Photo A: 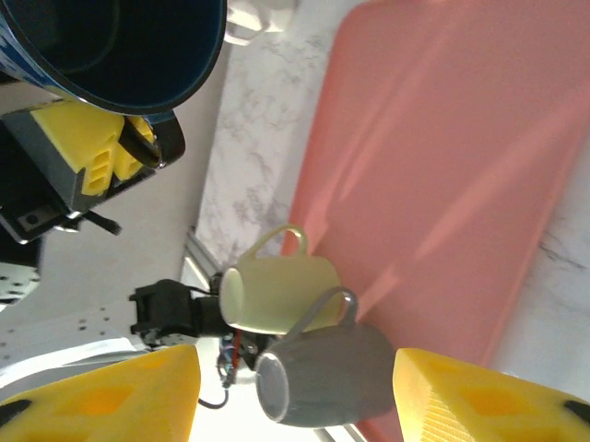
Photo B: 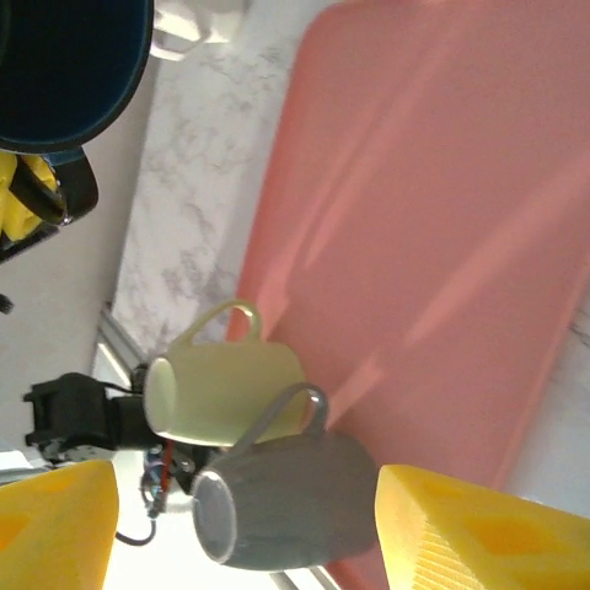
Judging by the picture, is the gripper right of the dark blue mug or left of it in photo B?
Right.
